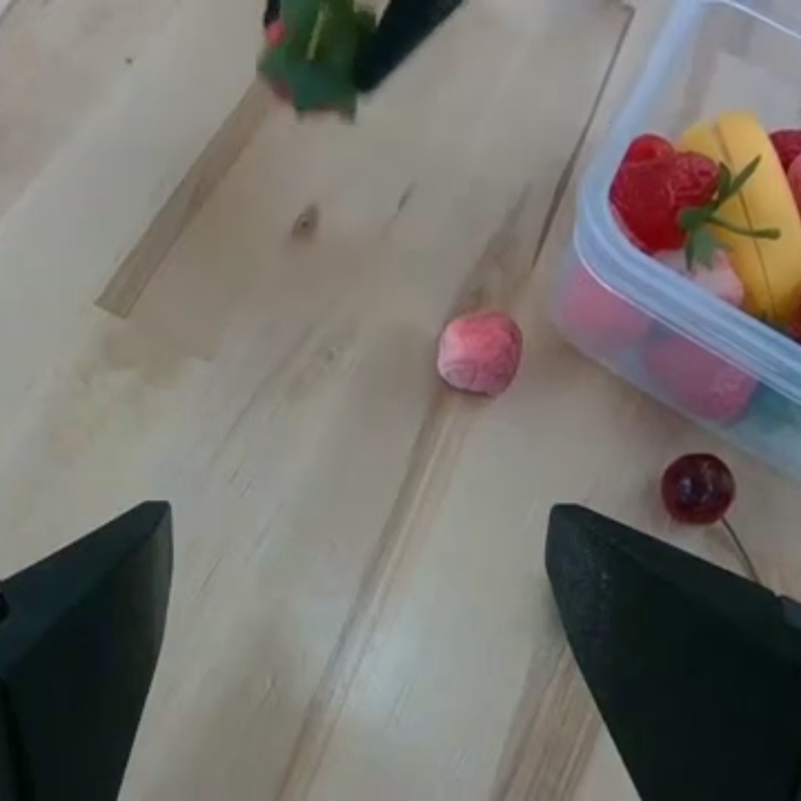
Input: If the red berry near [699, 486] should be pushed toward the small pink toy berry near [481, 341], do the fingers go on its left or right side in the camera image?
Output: right
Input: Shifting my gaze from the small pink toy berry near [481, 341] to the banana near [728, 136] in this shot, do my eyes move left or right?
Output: right
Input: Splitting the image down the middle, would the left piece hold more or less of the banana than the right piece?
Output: less
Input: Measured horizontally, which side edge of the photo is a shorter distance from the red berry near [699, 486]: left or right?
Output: right
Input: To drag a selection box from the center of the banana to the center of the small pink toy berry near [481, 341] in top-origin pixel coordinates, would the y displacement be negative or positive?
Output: positive
